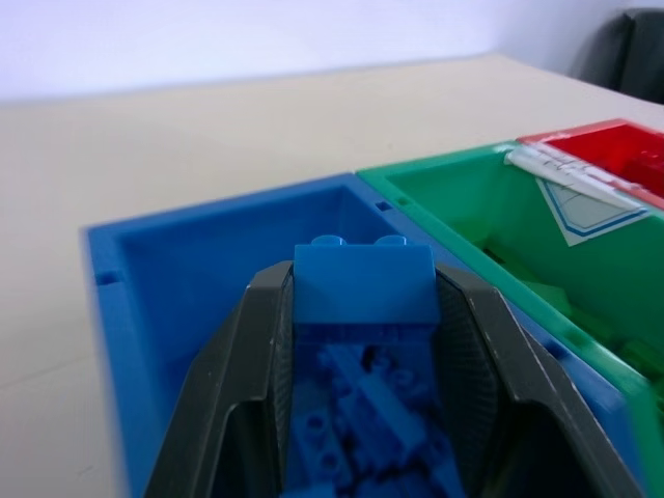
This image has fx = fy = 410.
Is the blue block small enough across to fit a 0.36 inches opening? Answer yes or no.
No
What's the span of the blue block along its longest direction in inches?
1.2 inches
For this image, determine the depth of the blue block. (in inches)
3.6 inches
